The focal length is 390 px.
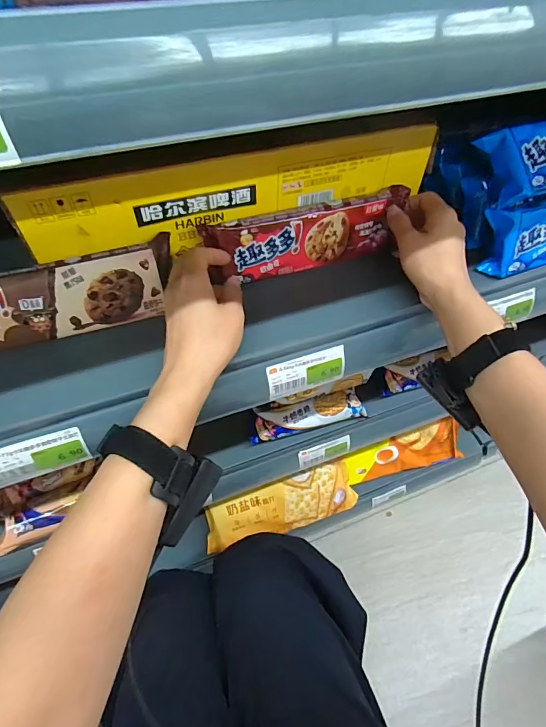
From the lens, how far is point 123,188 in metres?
0.335

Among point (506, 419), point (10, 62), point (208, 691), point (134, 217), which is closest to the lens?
point (10, 62)

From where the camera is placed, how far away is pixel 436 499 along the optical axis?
3.060ft

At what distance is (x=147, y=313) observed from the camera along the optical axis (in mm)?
378

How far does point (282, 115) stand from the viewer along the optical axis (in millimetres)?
206

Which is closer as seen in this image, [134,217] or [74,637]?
[74,637]

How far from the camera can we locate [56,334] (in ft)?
1.174

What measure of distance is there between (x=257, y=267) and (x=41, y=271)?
0.195m

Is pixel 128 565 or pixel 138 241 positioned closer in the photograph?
pixel 128 565

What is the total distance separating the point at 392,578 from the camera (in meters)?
0.840

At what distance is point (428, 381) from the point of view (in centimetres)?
38.0

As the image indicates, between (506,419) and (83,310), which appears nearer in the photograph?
(506,419)

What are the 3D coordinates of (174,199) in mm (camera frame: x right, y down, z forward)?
(-89, -148, 356)

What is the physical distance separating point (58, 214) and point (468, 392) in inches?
14.90

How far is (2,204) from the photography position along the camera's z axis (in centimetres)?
30.4

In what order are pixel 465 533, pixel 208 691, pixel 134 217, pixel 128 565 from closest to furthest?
pixel 128 565
pixel 134 217
pixel 208 691
pixel 465 533

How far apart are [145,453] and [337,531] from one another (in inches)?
29.80

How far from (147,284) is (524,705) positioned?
3.098ft

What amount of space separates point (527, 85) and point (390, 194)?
0.196 metres

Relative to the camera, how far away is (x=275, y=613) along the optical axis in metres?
0.477

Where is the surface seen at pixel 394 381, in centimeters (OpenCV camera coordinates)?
(18.5, 2.8, 59.9)

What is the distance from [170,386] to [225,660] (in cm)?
36.0

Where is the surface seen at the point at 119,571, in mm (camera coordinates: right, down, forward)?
(-89, 121, 230)
